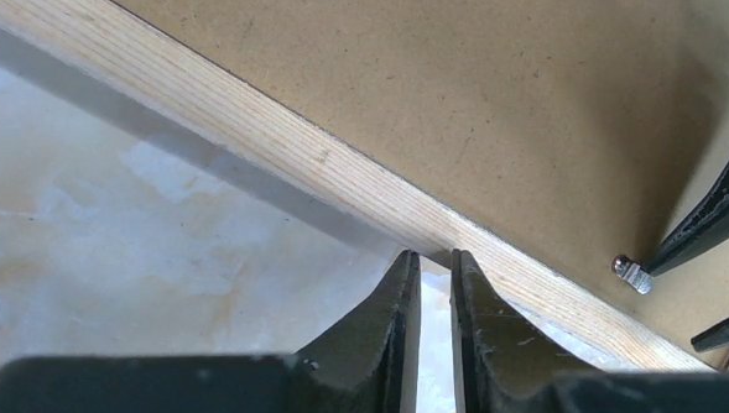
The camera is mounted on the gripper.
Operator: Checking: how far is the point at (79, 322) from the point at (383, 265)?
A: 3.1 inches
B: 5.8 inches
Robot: A: 3.1 inches
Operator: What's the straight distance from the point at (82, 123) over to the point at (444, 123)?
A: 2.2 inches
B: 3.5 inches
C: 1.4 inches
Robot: B: 3.5 inches
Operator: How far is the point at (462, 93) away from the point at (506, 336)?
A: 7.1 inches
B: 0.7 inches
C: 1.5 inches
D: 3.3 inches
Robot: D: 3.3 inches
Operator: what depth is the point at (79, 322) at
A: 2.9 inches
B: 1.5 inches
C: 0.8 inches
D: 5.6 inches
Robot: D: 5.6 inches
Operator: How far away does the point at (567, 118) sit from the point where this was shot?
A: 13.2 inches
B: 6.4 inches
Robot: B: 6.4 inches
